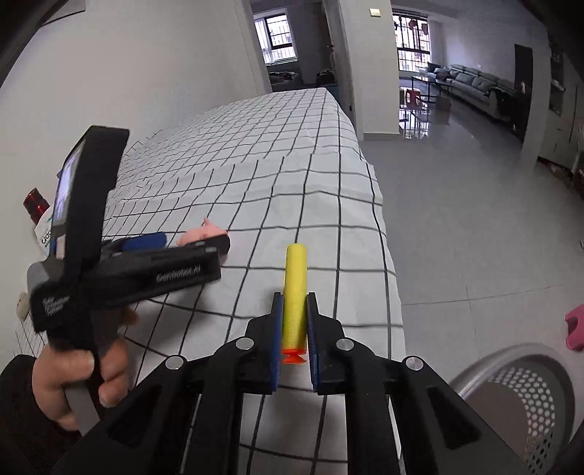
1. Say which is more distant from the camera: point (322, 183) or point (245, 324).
point (322, 183)
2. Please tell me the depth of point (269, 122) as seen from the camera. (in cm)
46.5cm
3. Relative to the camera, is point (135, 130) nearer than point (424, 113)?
yes
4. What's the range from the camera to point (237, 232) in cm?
22.6cm
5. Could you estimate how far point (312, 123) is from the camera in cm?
40.9cm
